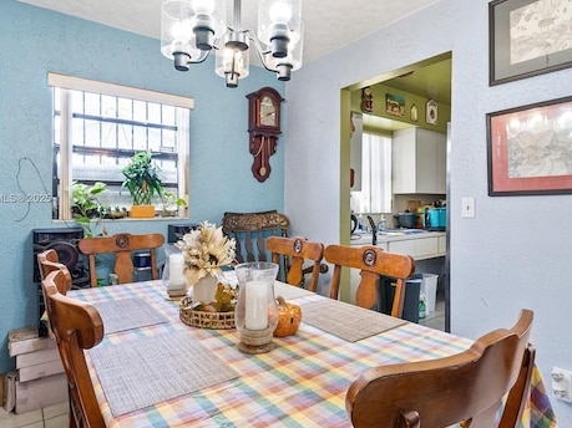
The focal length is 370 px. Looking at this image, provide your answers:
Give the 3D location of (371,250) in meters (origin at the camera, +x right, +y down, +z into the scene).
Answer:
(0.39, 0.16, 1.66)

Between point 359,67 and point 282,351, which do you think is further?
point 359,67

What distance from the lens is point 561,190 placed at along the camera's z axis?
1.77m

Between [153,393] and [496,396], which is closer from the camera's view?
[496,396]

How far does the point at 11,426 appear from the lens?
2091 millimetres

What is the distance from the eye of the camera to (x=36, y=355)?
2.20 m

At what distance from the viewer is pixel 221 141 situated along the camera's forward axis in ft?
10.5

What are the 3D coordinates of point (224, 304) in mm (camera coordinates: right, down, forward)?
(-220, 326, 1345)

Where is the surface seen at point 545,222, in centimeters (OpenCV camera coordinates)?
(132, 4, 184)

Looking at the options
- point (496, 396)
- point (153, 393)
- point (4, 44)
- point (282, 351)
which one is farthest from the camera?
point (4, 44)

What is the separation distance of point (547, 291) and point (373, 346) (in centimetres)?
126

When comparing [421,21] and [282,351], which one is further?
[421,21]

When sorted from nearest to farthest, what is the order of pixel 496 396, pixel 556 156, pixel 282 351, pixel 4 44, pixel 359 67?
1. pixel 496 396
2. pixel 282 351
3. pixel 556 156
4. pixel 4 44
5. pixel 359 67

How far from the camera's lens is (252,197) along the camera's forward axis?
3.41 m

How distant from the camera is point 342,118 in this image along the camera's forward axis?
118 inches

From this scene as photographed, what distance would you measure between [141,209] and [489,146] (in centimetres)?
238

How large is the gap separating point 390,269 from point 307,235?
6.00ft

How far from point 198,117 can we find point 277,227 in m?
1.18

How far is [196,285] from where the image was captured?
134 cm

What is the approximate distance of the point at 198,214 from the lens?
309 cm

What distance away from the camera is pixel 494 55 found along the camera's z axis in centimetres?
198

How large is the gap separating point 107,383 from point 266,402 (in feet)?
1.28

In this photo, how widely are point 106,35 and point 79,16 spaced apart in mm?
193
